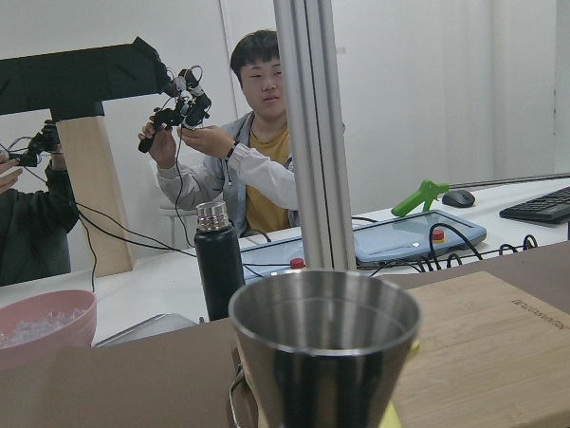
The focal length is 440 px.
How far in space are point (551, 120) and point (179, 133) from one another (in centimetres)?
178.4

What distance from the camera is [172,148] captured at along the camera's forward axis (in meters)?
1.238

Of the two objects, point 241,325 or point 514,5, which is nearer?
point 241,325

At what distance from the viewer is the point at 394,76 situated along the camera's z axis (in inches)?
100.98

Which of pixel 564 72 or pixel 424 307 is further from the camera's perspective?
pixel 564 72

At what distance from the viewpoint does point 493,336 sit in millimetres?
430

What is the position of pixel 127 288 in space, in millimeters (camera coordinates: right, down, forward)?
(-364, 173, 1018)

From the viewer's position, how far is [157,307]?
0.887 m

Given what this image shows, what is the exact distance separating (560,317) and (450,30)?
8.020 feet

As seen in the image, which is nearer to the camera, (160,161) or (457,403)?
(457,403)

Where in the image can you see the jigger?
(325, 349)

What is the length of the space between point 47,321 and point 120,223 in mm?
400

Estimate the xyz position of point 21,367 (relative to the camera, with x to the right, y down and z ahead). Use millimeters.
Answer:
(-318, 185, 527)

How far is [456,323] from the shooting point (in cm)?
46.1

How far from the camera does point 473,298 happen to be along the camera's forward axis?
0.508 m

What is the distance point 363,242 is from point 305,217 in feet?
1.634

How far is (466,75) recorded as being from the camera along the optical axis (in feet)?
8.132

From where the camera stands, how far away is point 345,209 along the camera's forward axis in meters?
0.553
